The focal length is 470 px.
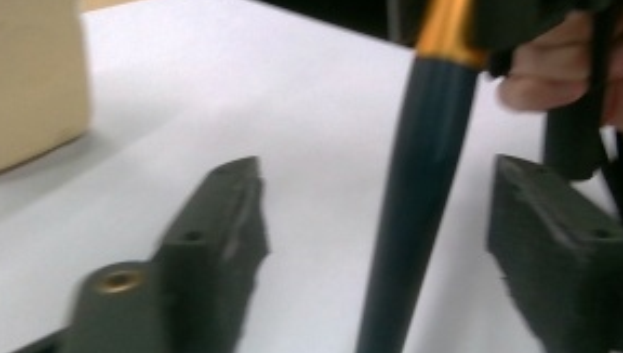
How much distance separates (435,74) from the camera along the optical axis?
0.331ft

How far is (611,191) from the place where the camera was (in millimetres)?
338

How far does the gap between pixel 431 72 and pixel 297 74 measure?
0.324 metres

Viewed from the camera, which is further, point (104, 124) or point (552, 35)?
point (104, 124)

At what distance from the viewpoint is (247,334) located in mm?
197

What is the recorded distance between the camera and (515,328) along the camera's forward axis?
22.1 cm

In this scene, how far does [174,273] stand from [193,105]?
0.941 ft

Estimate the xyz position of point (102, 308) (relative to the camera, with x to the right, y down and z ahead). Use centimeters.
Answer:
(-2.9, 1.8, 6.6)

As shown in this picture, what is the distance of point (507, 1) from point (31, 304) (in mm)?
203

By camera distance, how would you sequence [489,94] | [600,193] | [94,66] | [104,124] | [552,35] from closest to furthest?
[552,35], [104,124], [600,193], [94,66], [489,94]

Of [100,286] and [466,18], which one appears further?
[466,18]

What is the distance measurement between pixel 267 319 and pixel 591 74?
157mm

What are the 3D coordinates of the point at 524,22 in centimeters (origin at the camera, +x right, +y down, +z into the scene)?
(4.7, -3.4, 10.1)

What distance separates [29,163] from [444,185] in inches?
9.58

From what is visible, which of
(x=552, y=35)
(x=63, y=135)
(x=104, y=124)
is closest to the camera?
(x=552, y=35)

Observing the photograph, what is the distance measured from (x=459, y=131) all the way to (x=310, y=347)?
12.8 cm

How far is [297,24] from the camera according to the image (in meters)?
0.524

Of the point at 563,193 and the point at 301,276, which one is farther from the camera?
the point at 301,276

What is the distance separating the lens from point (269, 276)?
0.225 metres

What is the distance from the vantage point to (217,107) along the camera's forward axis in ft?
1.136

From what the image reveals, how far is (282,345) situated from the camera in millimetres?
196

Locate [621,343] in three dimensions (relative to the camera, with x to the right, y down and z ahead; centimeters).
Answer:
(4.9, 2.6, 7.2)

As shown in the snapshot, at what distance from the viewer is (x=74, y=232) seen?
229mm
